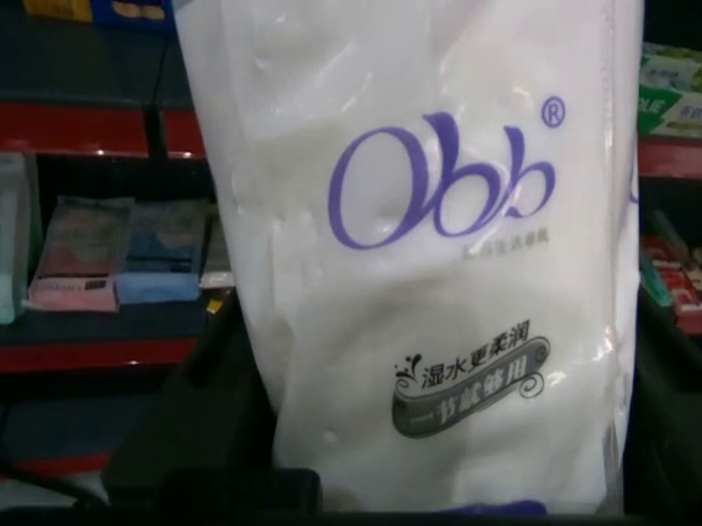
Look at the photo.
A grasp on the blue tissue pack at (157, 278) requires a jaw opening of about 104 millimetres.
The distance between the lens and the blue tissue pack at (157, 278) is 719 millimetres.
